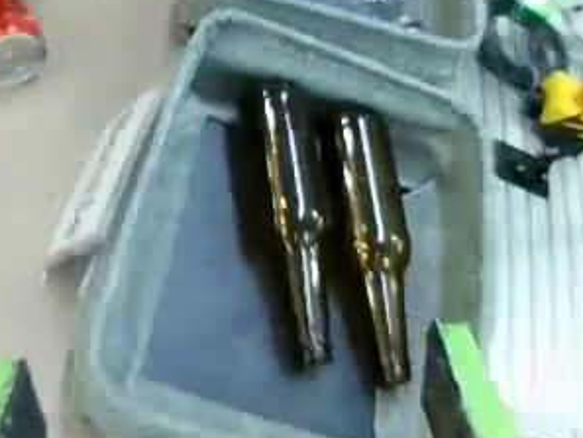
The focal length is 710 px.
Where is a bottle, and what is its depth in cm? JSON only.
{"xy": [377, 228], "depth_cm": 45.1}
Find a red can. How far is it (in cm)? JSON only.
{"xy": [0, 34], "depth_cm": 44.9}
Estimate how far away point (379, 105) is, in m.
0.503
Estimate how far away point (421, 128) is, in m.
0.514
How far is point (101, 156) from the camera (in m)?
0.450
